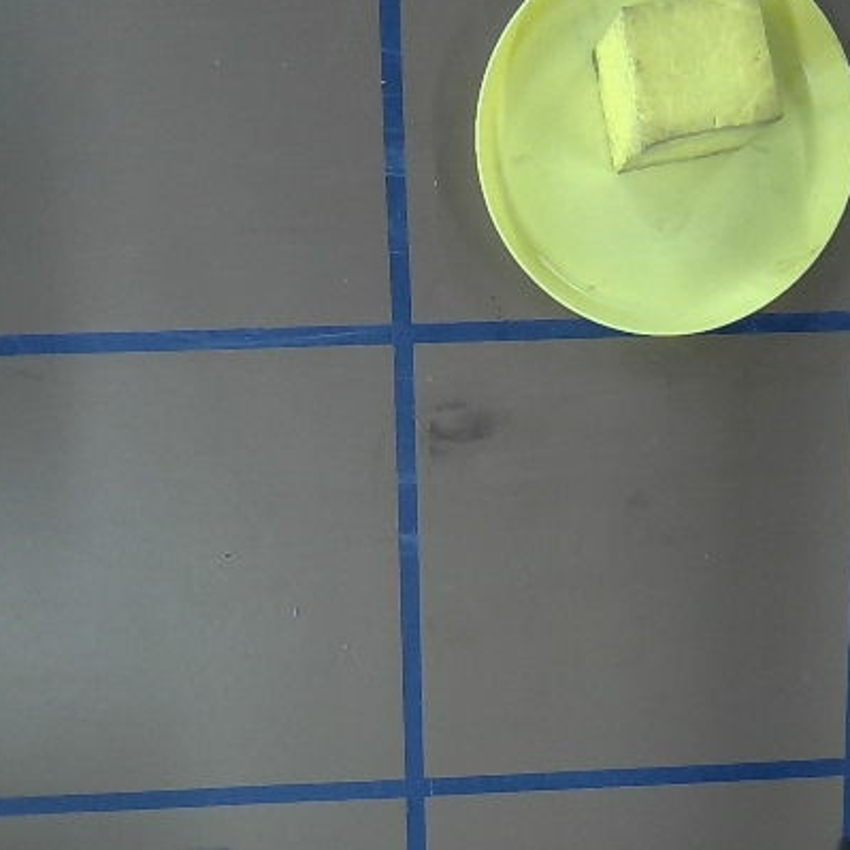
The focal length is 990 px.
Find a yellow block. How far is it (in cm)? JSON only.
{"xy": [689, 82], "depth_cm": 42.7}
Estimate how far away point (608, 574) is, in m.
0.519
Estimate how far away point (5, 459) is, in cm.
49.4
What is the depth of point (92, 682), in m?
0.513
